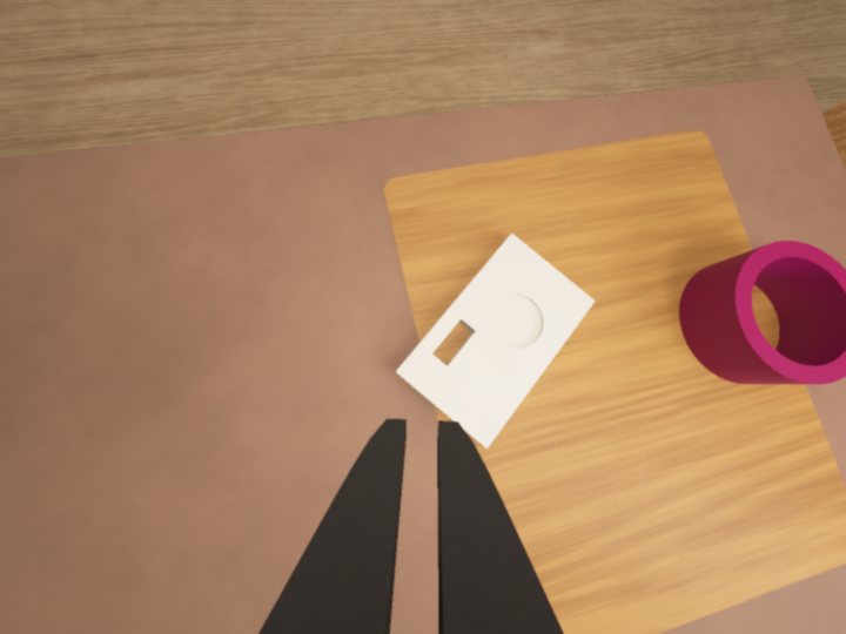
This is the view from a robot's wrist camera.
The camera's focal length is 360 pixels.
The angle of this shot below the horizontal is 78°.
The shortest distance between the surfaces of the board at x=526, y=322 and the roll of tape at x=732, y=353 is 8cm.
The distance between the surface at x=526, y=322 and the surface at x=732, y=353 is 14cm.
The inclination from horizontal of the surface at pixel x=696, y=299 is 90°.
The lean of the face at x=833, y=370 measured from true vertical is 89°.
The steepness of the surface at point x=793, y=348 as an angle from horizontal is 90°.
